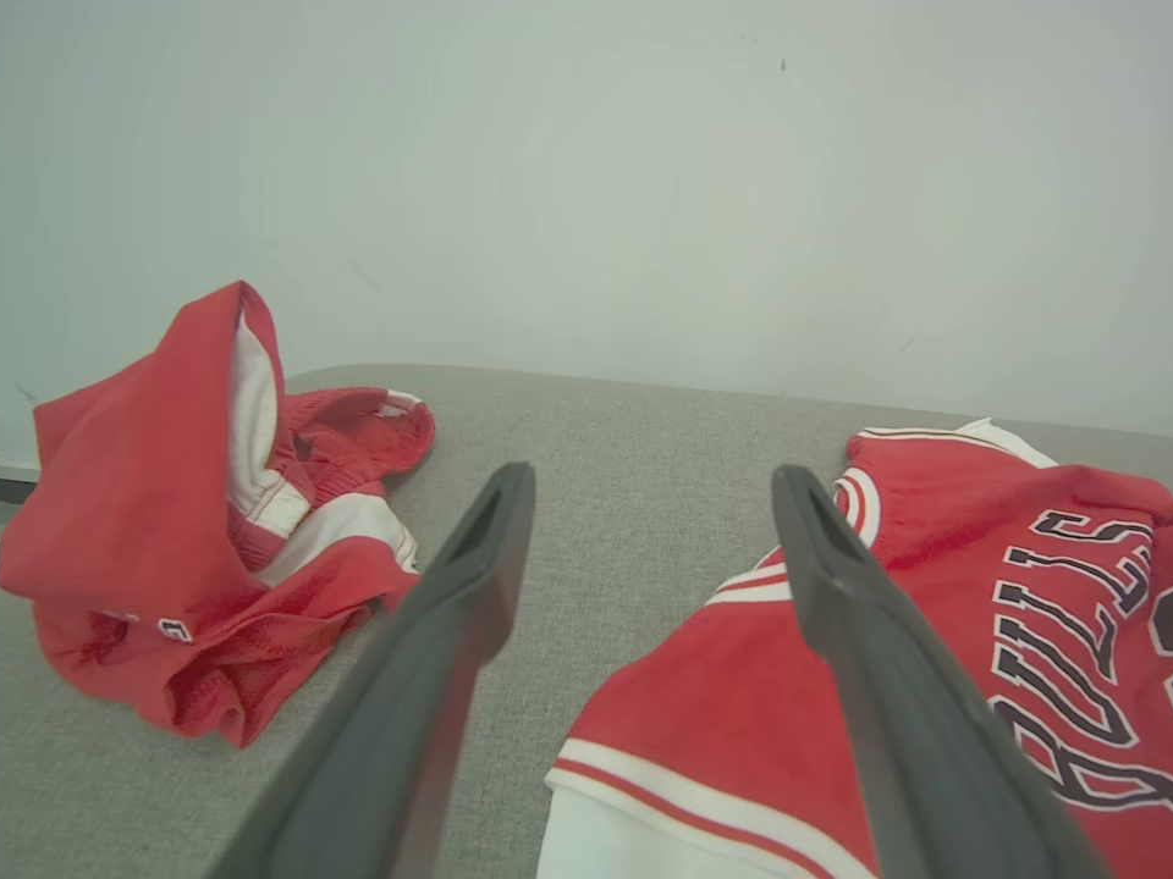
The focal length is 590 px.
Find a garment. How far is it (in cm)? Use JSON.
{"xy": [209, 545], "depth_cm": 19.4}
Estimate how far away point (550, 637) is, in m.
0.244
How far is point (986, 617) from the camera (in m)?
0.232
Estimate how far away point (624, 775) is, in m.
0.195
